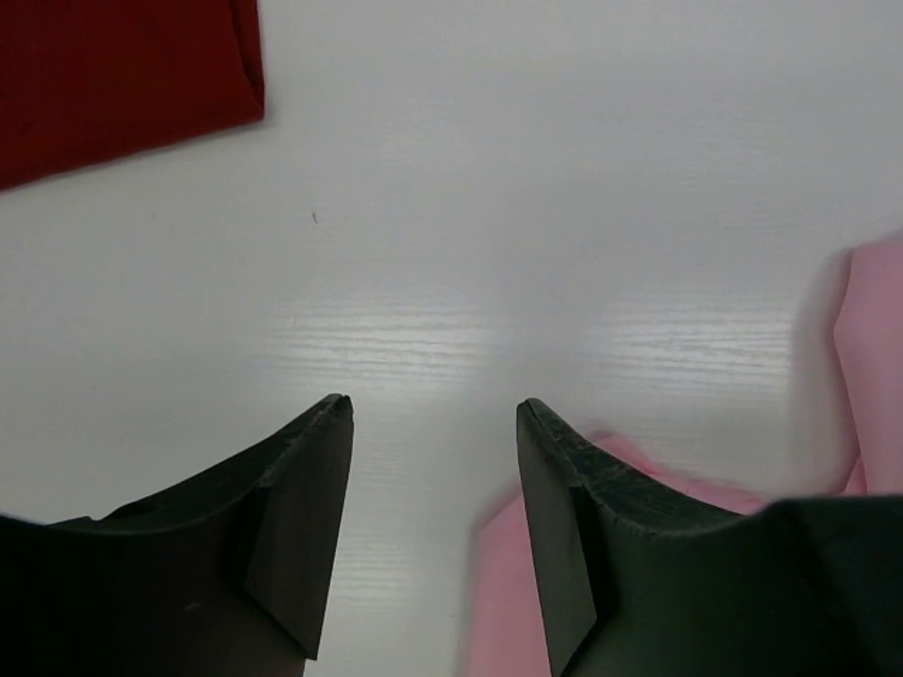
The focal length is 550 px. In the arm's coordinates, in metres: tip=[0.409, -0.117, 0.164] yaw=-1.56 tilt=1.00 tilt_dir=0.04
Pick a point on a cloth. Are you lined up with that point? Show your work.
Cloth: pixel (105, 78)
Spot straight below the gripper: (458, 407)
Gap right in the image ≈ -0.186 m
Gap up in the image ≈ 0.176 m
Image right, in the arm's axes = (cos(yaw), sin(yaw)) = (cos(-1.56), sin(-1.56)) = (0.011, -1.000)
Image up, in the arm's axes = (-sin(yaw), cos(yaw)) = (1.000, 0.011)
Move = gap right × image right + gap up × image up = -0.186 × (0.011, -1.000) + 0.176 × (1.000, 0.011) = (0.174, 0.188) m
Goal = tip + move = (0.409, -0.117) + (0.174, 0.188) = (0.583, 0.071) m
Length of the move = √(0.174² + 0.188²) = 0.256 m
Lined up (within 0.02 m)? 0.256 ≥ 0.02, so no
